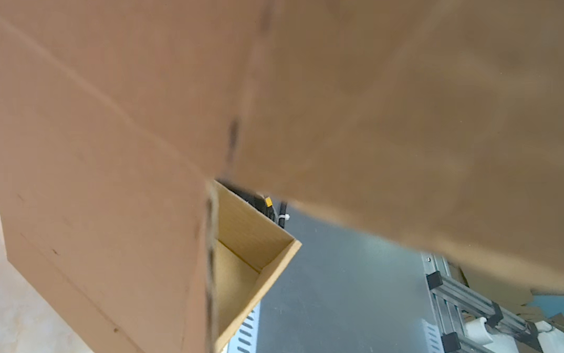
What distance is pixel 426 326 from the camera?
0.684m

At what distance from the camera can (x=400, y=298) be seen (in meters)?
0.689

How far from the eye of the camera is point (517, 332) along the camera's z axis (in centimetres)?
85.7

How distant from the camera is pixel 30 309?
0.955 feet

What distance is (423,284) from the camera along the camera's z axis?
76.0 cm

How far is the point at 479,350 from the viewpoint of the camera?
0.712m
